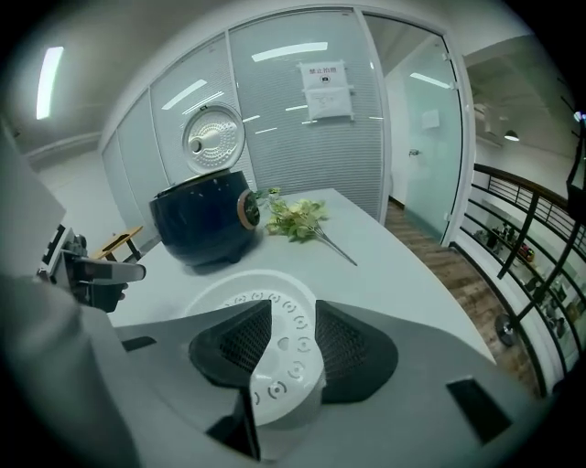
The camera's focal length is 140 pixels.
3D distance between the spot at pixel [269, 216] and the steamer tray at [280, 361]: 20.0 in
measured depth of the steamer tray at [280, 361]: 5.4 in
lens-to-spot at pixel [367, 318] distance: 2.7 in
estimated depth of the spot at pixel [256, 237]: 17.3 in
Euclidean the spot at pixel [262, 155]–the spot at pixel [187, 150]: 27.6 in
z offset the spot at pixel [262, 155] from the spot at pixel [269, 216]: 16.8 in
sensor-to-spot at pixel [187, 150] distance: 15.6 in
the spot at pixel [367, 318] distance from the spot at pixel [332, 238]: 12.1 in
